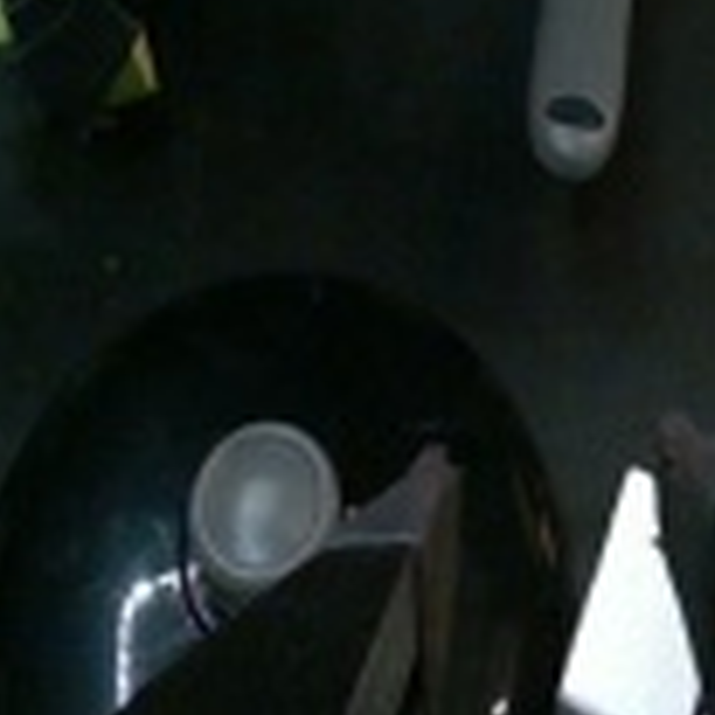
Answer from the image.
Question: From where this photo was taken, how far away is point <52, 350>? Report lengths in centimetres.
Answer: about 26.7 cm

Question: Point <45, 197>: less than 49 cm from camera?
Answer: yes

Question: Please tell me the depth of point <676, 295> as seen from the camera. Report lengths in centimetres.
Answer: about 26.3 cm

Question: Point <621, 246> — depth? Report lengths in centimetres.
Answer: about 27.0 cm

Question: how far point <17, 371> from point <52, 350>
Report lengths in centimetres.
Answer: about 0.8 cm

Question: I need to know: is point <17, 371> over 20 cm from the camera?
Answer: yes

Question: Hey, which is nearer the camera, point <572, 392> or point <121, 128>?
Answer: point <572, 392>

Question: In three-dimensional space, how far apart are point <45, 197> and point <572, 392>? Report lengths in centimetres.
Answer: about 13.6 cm

